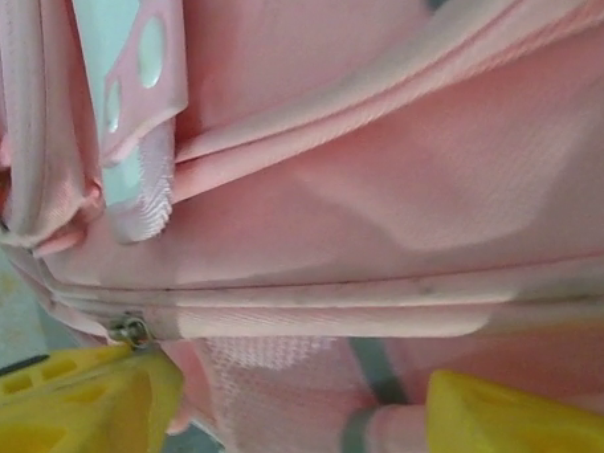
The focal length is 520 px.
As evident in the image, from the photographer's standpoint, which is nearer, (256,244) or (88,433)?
(88,433)

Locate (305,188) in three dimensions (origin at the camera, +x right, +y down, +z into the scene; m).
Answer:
(0.001, -0.008, 0.112)

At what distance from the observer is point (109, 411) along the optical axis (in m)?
0.07

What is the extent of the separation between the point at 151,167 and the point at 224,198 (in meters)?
0.02

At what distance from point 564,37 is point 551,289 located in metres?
0.04

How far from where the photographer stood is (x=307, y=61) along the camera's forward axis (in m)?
0.10

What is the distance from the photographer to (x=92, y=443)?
6.8 cm

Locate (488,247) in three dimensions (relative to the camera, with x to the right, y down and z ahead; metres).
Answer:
(0.031, 0.003, 0.086)

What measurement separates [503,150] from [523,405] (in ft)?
0.13

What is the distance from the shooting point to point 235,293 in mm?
126

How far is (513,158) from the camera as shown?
8.1 centimetres

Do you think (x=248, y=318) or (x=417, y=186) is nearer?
(x=417, y=186)

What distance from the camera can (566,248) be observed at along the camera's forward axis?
0.08m

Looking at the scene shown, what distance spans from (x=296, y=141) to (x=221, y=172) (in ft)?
0.08

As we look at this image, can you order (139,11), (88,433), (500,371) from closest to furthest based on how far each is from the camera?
(88,433)
(500,371)
(139,11)

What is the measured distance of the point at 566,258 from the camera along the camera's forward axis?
0.258 ft

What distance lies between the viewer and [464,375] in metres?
0.09

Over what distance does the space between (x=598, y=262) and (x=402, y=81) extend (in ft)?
0.13

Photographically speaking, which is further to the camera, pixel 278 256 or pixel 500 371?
pixel 278 256

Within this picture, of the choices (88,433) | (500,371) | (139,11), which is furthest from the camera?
(139,11)

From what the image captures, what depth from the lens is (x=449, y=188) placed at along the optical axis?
3.50 inches

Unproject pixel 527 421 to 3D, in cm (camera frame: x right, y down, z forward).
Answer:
(3.1, 2.7, 7.4)

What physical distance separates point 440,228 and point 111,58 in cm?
9.3
